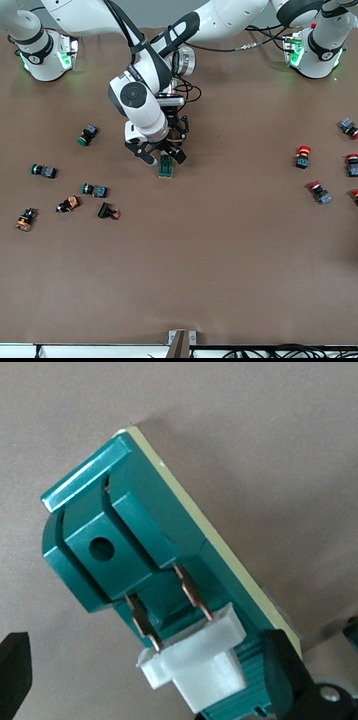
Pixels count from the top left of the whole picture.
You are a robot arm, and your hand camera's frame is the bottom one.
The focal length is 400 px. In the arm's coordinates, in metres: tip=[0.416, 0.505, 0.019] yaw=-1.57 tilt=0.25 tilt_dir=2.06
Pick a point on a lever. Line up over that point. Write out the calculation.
Lever: at (198, 671)
Going straight down, the gripper lands at: (148, 637)
Offset right in the image ≈ 0.024 m
Offset up in the image ≈ 0.005 m, ignoring height (the point only appears below the landing spot because of the viewpoint)
Image right, in the arm's axes = (cos(yaw), sin(yaw)) = (cos(-1.57), sin(-1.57)) = (0.001, -1.000)
Image up, in the arm's axes = (-sin(yaw), cos(yaw)) = (1.000, 0.001)
Move = offset right × image right + offset up × image up = 0.024 × (0.001, -1.000) + 0.005 × (1.000, 0.001) = (0.005, -0.024) m
New position = tip + move = (0.416, 0.505) + (0.005, -0.024) = (0.421, 0.481) m
Distance to move = √(0.005² + (-0.024)²) = 0.025 m
Already lined up (within 0.02 m)? 0.025 ≥ 0.02, so no
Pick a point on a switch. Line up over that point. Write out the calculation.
Switch: at (121, 542)
Going straight down, the gripper lands at: (148, 637)
Offset right in the image ≈ -0.001 m
Offset up in the image ≈ 0.051 m
Image right, in the arm's axes = (cos(yaw), sin(yaw)) = (cos(-1.57), sin(-1.57)) = (0.001, -1.000)
Image up, in the arm's axes = (-sin(yaw), cos(yaw)) = (1.000, 0.001)
Move = offset right × image right + offset up × image up = -0.001 × (0.001, -1.000) + 0.051 × (1.000, 0.001) = (0.051, 0.001) m
New position = tip + move = (0.416, 0.505) + (0.051, 0.001) = (0.467, 0.506) m
Distance to move = √(0.051² + 0.001²) = 0.051 m
Already lined up (within 0.02 m)? 0.051 ≥ 0.02, so no
